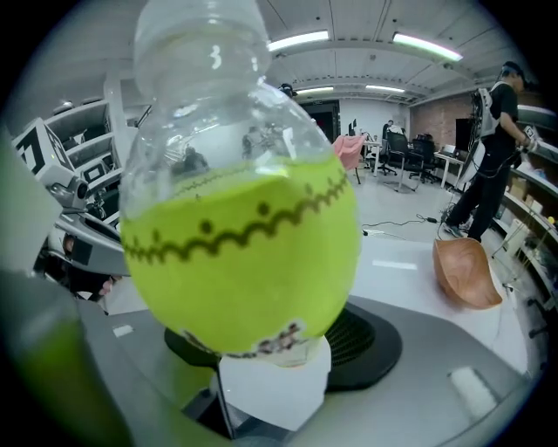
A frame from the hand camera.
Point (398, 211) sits 122.2 cm from the camera.
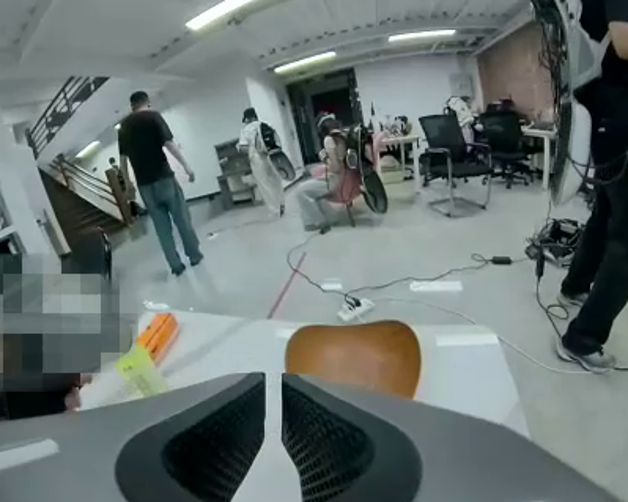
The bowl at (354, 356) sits 45.2 cm from the camera.
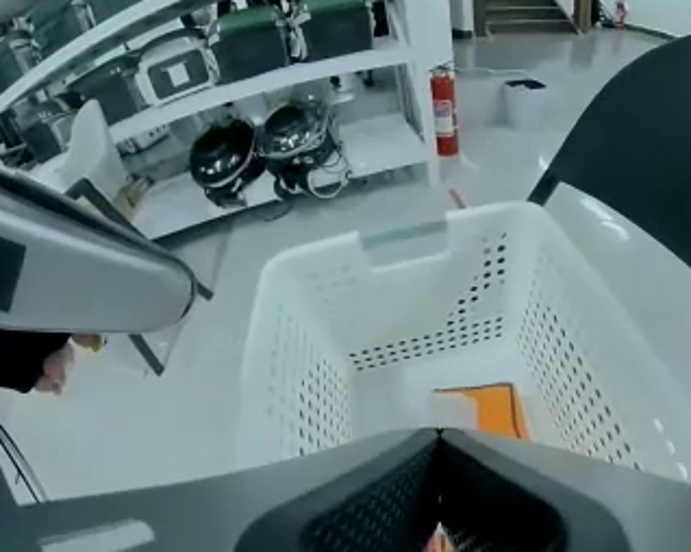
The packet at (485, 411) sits 27.5 cm from the camera.
